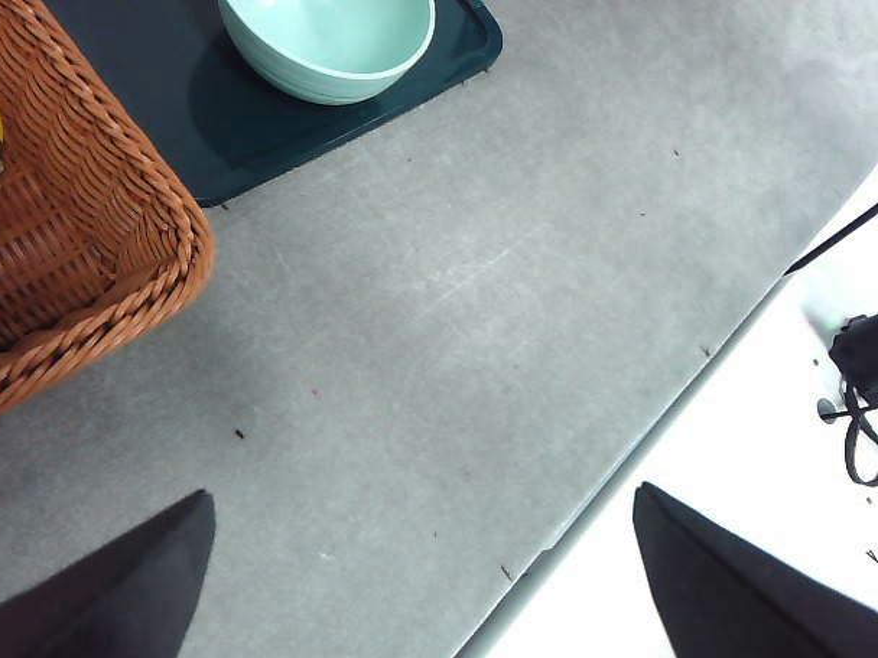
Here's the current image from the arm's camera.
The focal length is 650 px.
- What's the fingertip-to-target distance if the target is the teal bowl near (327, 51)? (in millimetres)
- That's about 358 millimeters.
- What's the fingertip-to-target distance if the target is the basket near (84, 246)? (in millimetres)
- That's about 257 millimeters.
